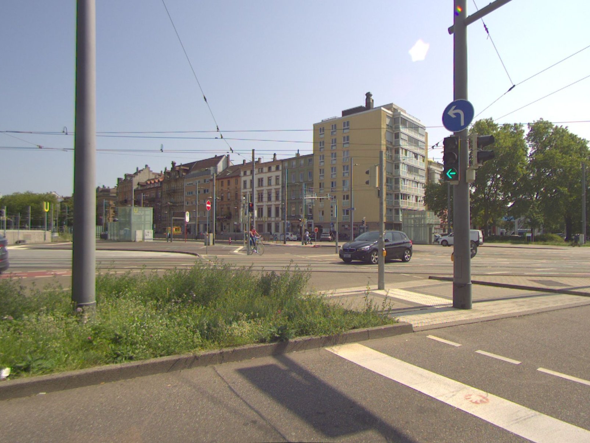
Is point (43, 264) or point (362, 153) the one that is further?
point (362, 153)

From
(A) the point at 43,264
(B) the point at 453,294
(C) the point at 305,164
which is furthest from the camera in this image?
(C) the point at 305,164

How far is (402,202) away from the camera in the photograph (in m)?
68.1

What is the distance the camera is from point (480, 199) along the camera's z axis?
59416mm

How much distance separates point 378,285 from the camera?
948 cm

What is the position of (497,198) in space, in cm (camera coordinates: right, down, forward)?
(3490, -376, 6240)

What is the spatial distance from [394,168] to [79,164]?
66.7m

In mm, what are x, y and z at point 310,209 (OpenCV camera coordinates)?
(3206, -2273, 74815)

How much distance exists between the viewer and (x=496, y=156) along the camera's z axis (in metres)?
53.6

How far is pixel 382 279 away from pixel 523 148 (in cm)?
6087

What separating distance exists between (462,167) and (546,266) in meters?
11.1

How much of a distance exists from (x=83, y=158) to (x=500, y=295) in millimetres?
8329

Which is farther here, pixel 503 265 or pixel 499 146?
pixel 499 146

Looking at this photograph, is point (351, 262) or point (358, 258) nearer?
point (351, 262)

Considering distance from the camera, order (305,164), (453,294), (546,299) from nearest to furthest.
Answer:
(453,294) < (546,299) < (305,164)

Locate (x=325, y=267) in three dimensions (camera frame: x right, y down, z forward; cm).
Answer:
(119, 168, 1384)

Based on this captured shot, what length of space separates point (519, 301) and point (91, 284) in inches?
322

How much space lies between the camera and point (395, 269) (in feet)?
43.9

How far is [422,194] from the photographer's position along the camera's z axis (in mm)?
63061

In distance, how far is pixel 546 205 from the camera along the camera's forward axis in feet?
189

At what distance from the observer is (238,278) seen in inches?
256

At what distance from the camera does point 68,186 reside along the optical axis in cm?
504

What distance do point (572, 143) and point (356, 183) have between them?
36430mm
